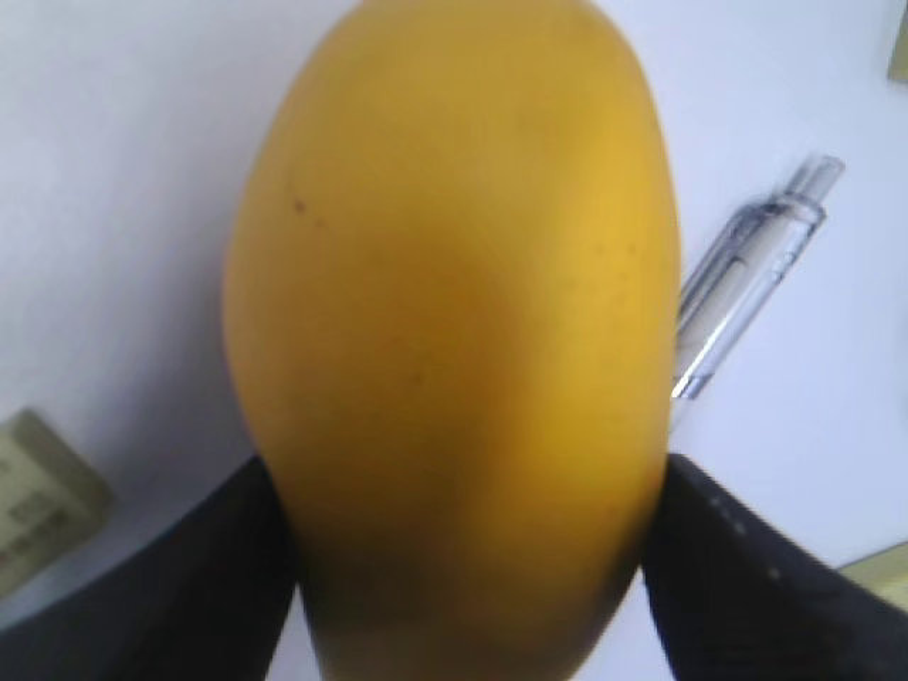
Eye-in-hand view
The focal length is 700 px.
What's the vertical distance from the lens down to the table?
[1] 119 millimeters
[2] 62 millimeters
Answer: 1
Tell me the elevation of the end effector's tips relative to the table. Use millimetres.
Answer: 20 millimeters
